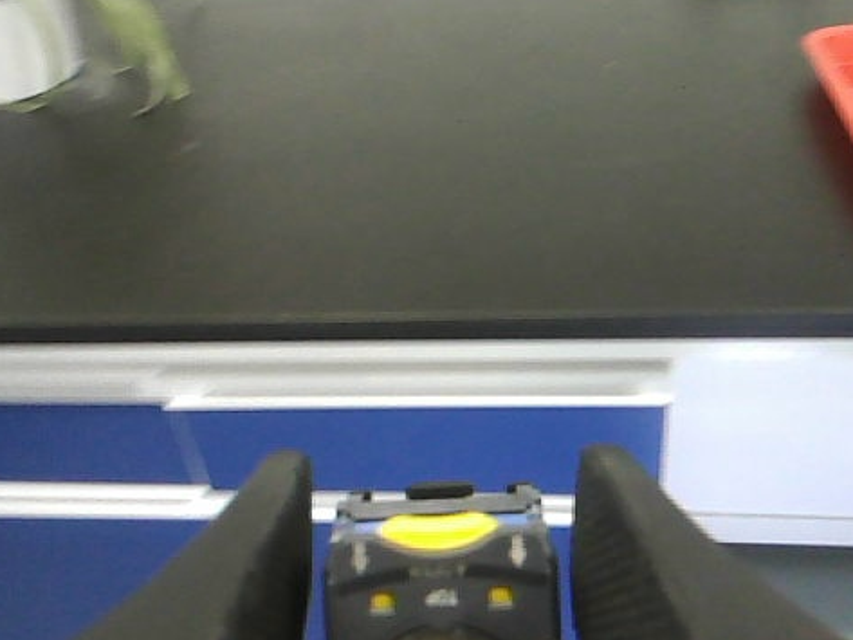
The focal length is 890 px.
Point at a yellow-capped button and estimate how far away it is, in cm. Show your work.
Location: (451, 532)
Opposite edges: (379, 534), (493, 530)
Apparent size = sqrt((493 - 379)**2 + (534 - 530)**2) = 114 px
True size ~ 1.6 cm
Distance = focal length * true size / apparent size = 890 * 1.6 / 114 = 12.5 cm
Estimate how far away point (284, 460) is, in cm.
10.9
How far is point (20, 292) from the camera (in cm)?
68.8
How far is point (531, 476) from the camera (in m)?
0.626
